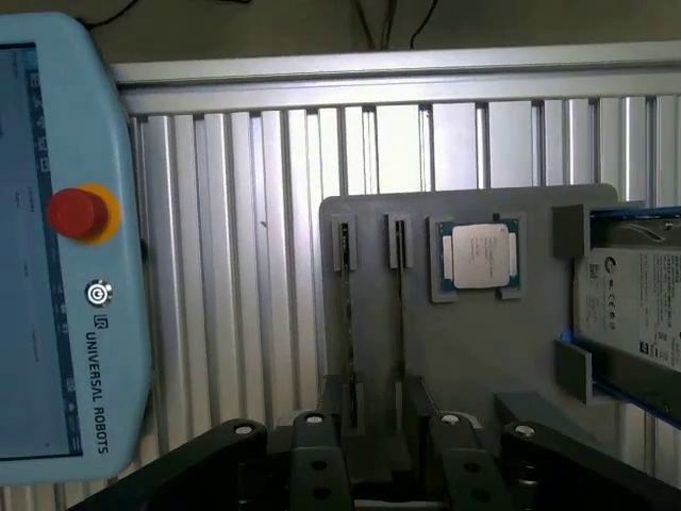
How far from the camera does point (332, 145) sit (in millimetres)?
295

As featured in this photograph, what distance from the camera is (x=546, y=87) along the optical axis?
0.957 ft

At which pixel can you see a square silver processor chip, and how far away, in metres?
[479, 260], 0.276 metres

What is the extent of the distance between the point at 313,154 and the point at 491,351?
0.187m

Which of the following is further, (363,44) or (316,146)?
(363,44)

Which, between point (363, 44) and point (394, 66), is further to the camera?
point (363, 44)

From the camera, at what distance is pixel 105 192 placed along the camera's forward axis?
25.4cm

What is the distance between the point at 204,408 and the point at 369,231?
0.175 meters

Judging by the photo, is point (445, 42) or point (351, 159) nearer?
point (351, 159)

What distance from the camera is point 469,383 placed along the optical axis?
0.965 ft

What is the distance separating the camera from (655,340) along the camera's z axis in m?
0.213

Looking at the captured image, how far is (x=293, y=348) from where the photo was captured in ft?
0.998

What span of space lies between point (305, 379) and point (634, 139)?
29.0 cm

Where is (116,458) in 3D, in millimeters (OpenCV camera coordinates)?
(-144, 127, 267)

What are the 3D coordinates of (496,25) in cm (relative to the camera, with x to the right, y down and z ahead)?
(40.9, -61.4, 108.1)

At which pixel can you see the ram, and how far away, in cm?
[349,320], 29.1 cm

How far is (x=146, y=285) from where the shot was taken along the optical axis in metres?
0.300

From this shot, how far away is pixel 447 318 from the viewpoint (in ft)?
0.957

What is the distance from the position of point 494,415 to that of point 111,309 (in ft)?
0.877
